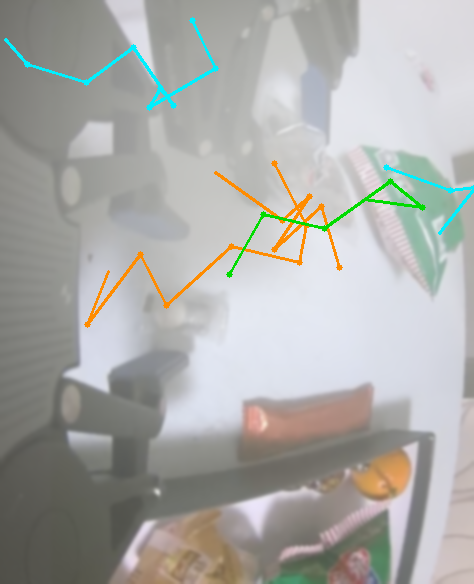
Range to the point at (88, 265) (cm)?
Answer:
roughly 15.6 cm
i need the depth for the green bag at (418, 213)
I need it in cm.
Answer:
roughly 22.3 cm
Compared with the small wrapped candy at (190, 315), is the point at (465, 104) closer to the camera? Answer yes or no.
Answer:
no
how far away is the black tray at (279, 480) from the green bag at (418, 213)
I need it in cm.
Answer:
roughly 18.6 cm
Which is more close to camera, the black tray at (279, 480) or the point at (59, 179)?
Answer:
the point at (59, 179)
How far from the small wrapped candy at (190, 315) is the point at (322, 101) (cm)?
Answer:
roughly 14.0 cm
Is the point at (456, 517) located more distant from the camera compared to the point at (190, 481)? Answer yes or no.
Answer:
yes
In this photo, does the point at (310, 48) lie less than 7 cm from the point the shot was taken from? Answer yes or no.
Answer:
no
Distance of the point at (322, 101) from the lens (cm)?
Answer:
roughly 18.9 cm
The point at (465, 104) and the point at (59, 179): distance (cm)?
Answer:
roughly 75.1 cm
